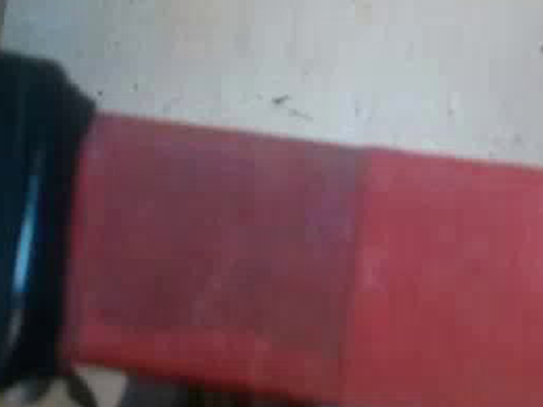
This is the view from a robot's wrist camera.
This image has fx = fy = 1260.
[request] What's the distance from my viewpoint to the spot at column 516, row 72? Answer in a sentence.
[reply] It's 305 millimeters away.
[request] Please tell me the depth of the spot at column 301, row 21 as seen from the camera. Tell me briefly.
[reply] Depth: 302 millimeters.
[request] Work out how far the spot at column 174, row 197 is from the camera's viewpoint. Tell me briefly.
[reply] Looks like 90 millimeters.
